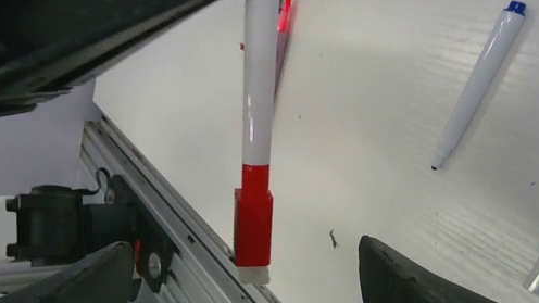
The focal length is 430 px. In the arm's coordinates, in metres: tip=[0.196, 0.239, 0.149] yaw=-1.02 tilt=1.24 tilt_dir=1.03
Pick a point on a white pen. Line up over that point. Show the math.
White pen: pixel (512, 16)
Going straight down, the gripper lands at: (443, 245)
Error right in the picture ≈ 0.048 m
Error up in the picture ≈ 0.101 m
Picture right, in the arm's axes = (cos(yaw), sin(yaw)) = (cos(-1.02), sin(-1.02)) = (0.523, -0.852)
Picture up, in the arm's axes = (-sin(yaw), cos(yaw)) = (0.852, 0.523)
Move = error right × picture right + error up × picture up = 0.048 × (0.523, -0.852) + 0.101 × (0.852, 0.523) = (0.111, 0.012) m
Target = tip + move = (0.196, 0.239) + (0.111, 0.012) = (0.307, 0.251) m
Distance to move = √(0.111² + 0.012²) = 0.112 m
Lined up already (within 0.02 m)? 0.112 ≥ 0.02, so no
